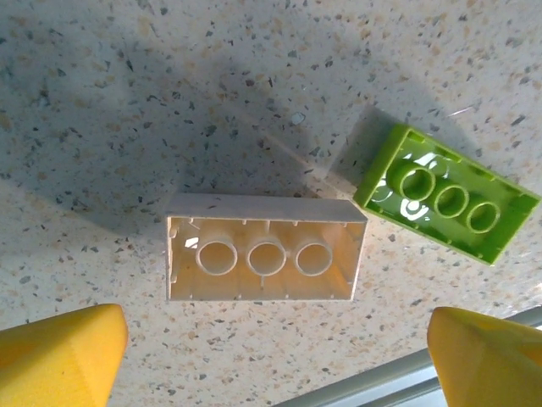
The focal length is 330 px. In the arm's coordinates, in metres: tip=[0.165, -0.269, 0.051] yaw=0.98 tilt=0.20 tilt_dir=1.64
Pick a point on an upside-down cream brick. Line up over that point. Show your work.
Upside-down cream brick: pixel (267, 259)
Spot straight below the gripper: (266, 284)
Error right in the picture ≈ 0.001 m
Error up in the picture ≈ 0.008 m
Picture right, in the arm's axes = (cos(yaw), sin(yaw)) = (cos(0.98), sin(0.98)) = (0.557, 0.830)
Picture up, in the arm's axes = (-sin(yaw), cos(yaw)) = (-0.830, 0.557)
Move = error right * picture right + error up * picture up = 0.001 * (0.557, 0.830) + 0.008 * (-0.830, 0.557) = (-0.006, 0.005) m
Goal = tip + move = (0.165, -0.269) + (-0.006, 0.005) = (0.159, -0.264) m
Distance to move = sqrt((-0.006)^2 + 0.005^2) = 0.008 m
Lined up already (within 0.02 m)? 0.008 < 0.02, so yes
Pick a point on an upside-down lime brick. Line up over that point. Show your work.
Upside-down lime brick: pixel (446, 193)
Spot straight below the gripper: (266, 284)
Error right in the picture ≈ 0.068 m
Error up in the picture ≈ 0.025 m
Picture right, in the arm's axes = (cos(yaw), sin(yaw)) = (cos(0.98), sin(0.98)) = (0.557, 0.830)
Picture up, in the arm's axes = (-sin(yaw), cos(yaw)) = (-0.830, 0.557)
Move = error right * picture right + error up * picture up = 0.068 * (0.557, 0.830) + 0.025 * (-0.830, 0.557) = (0.017, 0.070) m
Goal = tip + move = (0.165, -0.269) + (0.017, 0.070) = (0.182, -0.199) m
Distance to move = sqrt(0.017^2 + 0.070^2) = 0.072 m
Lined up already (within 0.02 m)? 0.072 >= 0.02, so no
